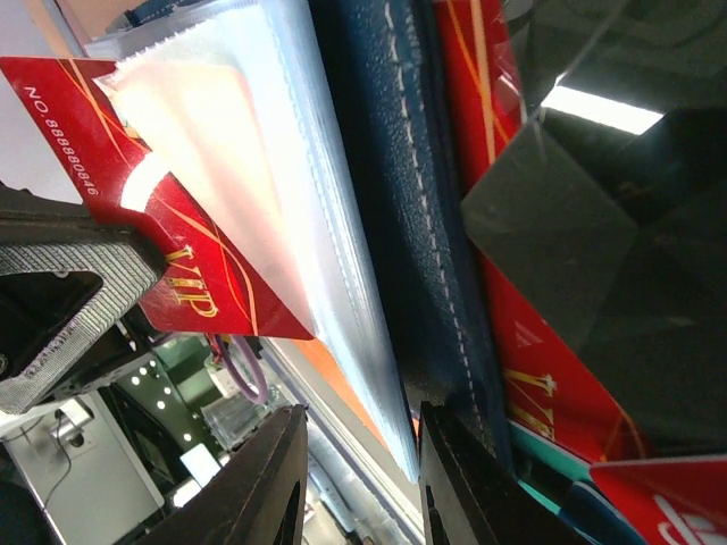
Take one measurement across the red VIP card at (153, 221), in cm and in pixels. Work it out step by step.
True size ~ 8.2 cm
Edge pixels: (35, 58), (234, 333)
Size in the image = sqrt((234 - 35)**2 + (333 - 58)**2) = 339 px
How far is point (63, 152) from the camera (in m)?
0.099
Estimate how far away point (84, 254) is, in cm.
11.3
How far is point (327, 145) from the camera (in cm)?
6.1
